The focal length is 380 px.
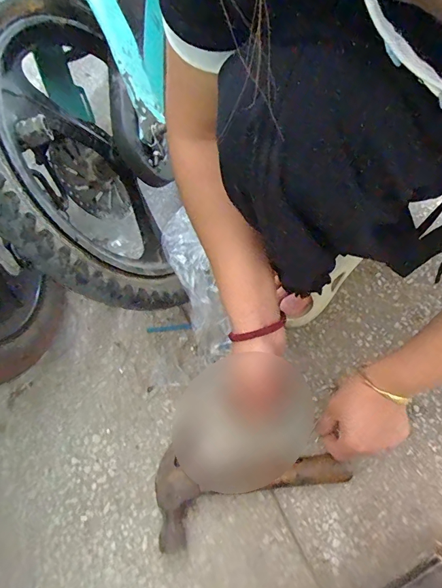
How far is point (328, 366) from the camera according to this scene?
515 millimetres

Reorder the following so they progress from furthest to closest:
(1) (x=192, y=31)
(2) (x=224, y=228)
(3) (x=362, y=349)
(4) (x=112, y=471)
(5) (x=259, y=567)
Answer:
(3) (x=362, y=349), (4) (x=112, y=471), (5) (x=259, y=567), (2) (x=224, y=228), (1) (x=192, y=31)

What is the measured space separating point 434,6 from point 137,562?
539mm

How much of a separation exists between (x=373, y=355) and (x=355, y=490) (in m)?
0.171

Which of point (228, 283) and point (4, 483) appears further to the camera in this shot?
point (4, 483)

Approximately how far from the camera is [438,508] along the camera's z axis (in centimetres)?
44.4

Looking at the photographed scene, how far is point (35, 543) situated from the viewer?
43.0cm

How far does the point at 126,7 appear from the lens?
0.474 m

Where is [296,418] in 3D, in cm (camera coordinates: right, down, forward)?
(9.5, 15.7, 48.3)

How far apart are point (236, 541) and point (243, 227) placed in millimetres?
346

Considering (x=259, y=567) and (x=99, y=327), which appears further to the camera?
(x=99, y=327)

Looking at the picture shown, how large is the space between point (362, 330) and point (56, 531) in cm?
45.4

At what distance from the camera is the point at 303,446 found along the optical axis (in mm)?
465

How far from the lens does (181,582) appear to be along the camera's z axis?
0.411m

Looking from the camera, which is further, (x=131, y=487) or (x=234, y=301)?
(x=131, y=487)

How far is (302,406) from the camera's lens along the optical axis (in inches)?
19.33

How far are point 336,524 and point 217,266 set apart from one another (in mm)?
324

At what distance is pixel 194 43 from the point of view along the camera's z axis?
0.258 metres

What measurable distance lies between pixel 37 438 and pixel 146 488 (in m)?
0.151

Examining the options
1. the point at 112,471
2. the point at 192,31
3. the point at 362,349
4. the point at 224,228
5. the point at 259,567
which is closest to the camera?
the point at 192,31

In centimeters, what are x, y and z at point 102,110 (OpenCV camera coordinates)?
(-23.5, -36.4, 75.8)

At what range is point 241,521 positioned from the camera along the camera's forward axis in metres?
0.437

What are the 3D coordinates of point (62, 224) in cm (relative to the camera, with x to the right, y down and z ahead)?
(-15.4, -6.8, 37.2)
